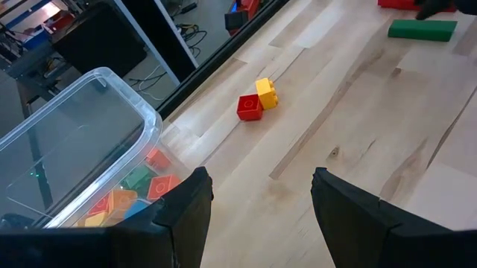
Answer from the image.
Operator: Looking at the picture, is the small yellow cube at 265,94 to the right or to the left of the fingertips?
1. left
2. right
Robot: 2
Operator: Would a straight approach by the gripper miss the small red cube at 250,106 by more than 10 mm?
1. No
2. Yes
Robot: 2
